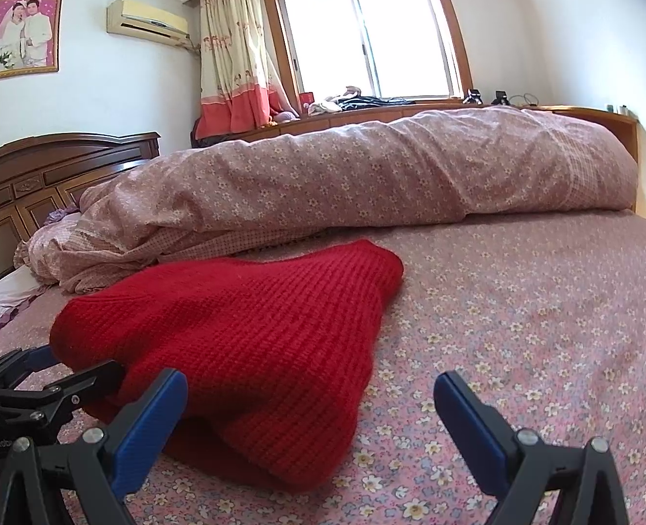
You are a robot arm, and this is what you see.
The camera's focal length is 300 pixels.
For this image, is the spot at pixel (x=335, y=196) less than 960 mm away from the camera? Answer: Yes.
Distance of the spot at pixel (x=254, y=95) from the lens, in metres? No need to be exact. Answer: Estimated at 2.02 m.
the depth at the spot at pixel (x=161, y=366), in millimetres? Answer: The depth is 123 mm.
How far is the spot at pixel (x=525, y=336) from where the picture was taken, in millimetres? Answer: It's about 182 mm away.
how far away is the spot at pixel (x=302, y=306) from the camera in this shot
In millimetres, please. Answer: 154 mm from the camera.
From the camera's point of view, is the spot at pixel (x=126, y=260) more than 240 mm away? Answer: Yes.
